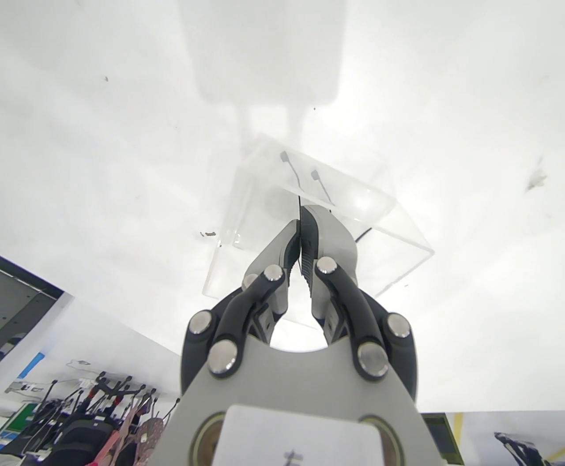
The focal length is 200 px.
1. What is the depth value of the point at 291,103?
4 in
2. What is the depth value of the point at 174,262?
7 in
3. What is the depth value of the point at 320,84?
4 in
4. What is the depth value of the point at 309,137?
4 in
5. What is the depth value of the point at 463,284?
7 in
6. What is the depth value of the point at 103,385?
106 in
